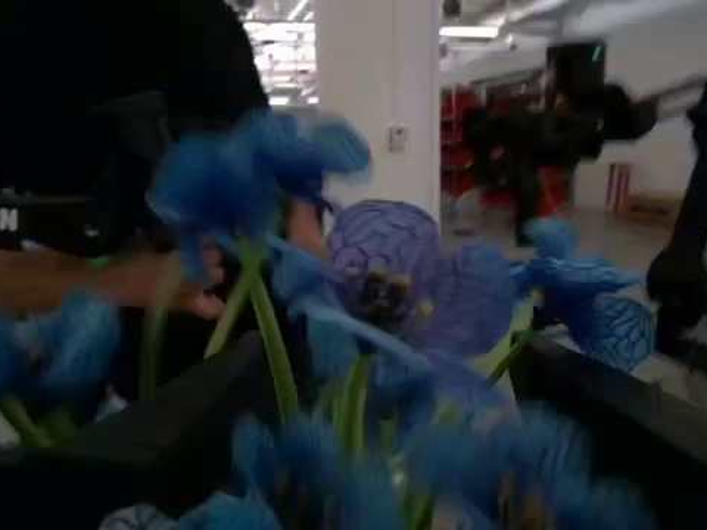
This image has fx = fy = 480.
(1) What's the distance to the spot at (435,137) from the camera position?
Solution: 2.74 m
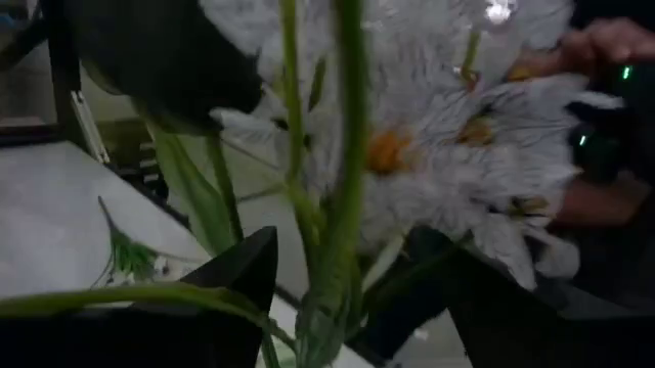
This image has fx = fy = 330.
(2) What's the distance to the spot at (253,301) from the camera position?
Solution: 0.08 m
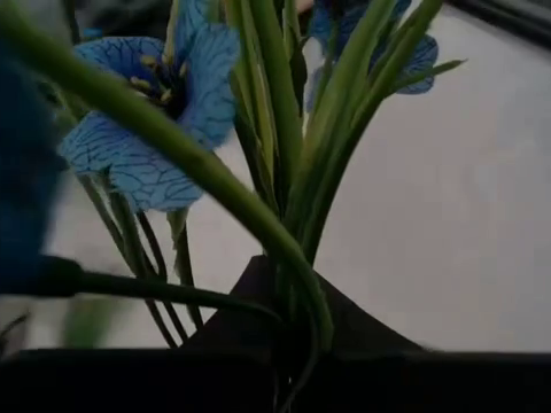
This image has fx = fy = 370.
(3) What's the distance to the spot at (95,256) from the camera position?
Solution: 0.50 m
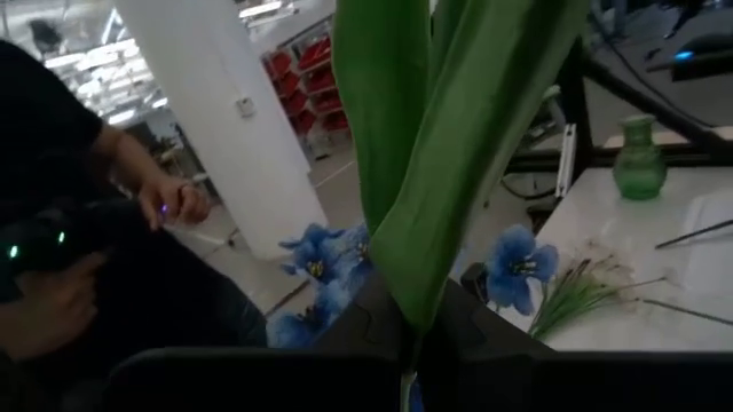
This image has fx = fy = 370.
(4) What's the distance to the spot at (478,277) from the camera position?
Solution: 0.54 m
